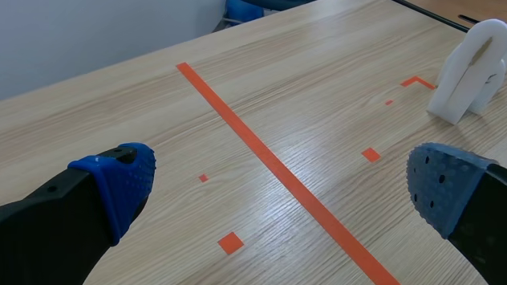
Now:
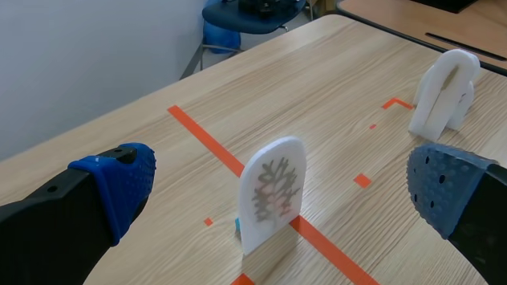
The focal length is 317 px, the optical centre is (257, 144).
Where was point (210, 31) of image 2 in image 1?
[233, 6]
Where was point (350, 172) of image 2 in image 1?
[359, 145]
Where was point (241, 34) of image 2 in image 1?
[265, 11]
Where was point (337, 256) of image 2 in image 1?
[334, 226]
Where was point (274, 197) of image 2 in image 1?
moved
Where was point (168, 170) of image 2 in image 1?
[168, 124]
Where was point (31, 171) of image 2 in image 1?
[32, 111]
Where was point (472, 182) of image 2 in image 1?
on the gripper
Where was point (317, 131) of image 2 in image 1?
[329, 101]
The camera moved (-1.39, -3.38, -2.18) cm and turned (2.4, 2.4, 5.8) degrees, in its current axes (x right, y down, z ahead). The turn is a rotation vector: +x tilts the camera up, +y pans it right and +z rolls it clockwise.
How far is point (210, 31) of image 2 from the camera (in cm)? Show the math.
Match in image 1: (233, 6)
Lens distortion: small
Corrected for the turn = (233, 6) rotated by (-2.4, -2.4, -5.8) degrees = (207, 25)
Parallax in y = 25 - 31 = -6 px, too small to triangulate
Depth: about 201.9 cm
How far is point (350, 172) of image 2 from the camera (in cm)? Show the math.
Match in image 1: (359, 145)
Lens distortion: small
Corrected for the turn = (359, 145) rotated by (-2.4, -2.4, -5.8) degrees = (345, 149)
Parallax in y = 149 - 172 = -23 px
Pixels from centre = 149 - 144 = 5 px
Depth = (focal length * move down - pixels from centre * move ahead) / parallax = (317 * (-3.38) - 5 * (-2.18)) / (-23) = (-1071.46 - (-10.9)) / (-23) = -1060.56 / (-23) = 46.1 cm
